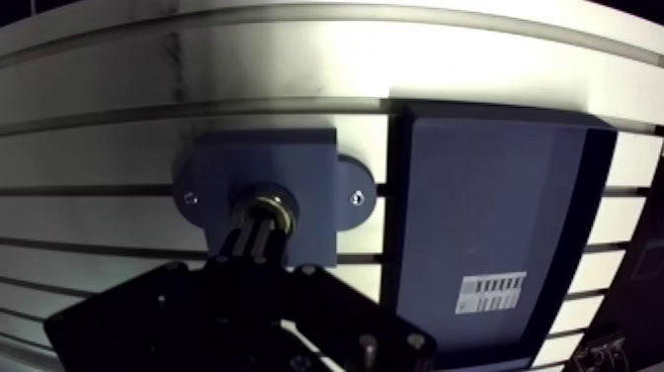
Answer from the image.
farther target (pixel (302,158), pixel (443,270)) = pixel (443,270)
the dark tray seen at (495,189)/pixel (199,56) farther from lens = the dark tray seen at (495,189)
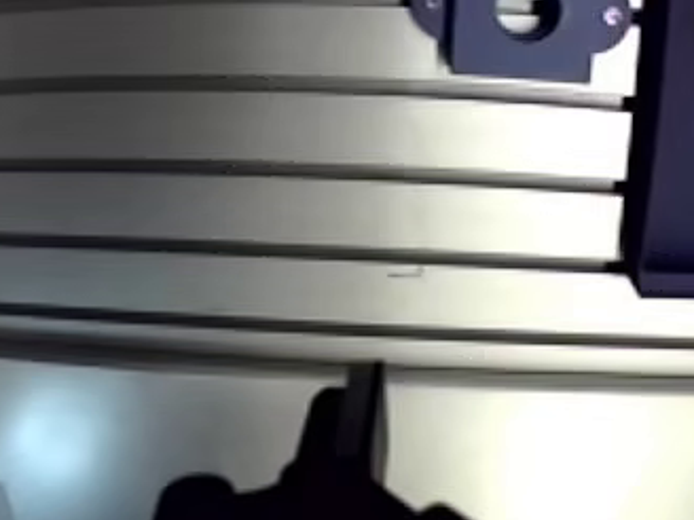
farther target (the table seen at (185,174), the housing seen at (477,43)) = the table
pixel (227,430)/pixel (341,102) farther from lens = pixel (227,430)
